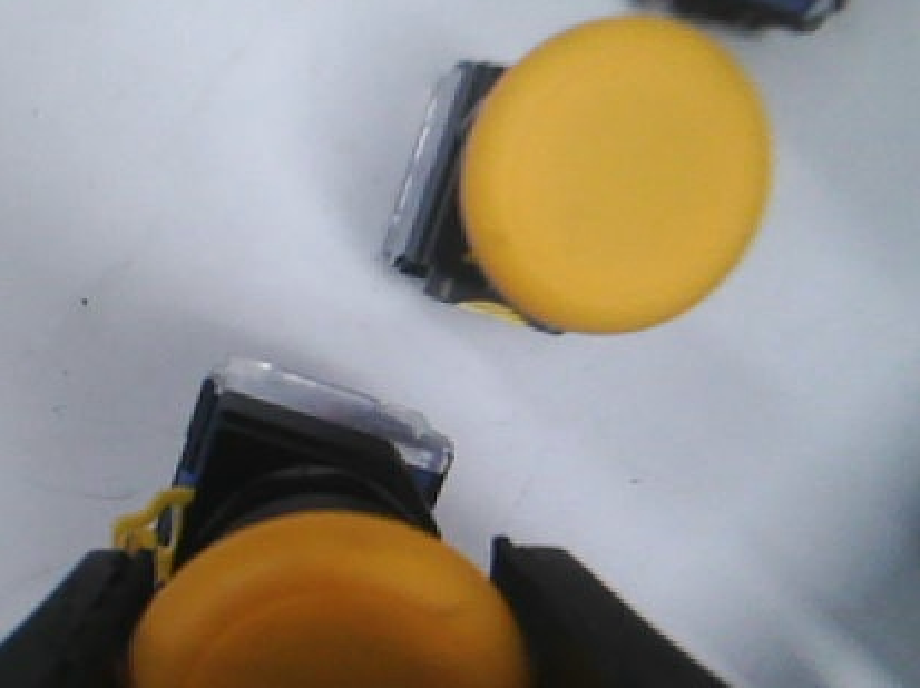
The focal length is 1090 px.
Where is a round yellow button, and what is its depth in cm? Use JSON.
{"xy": [615, 174], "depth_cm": 13.3}
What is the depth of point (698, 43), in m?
0.133
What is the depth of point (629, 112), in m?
0.132
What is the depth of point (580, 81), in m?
0.131
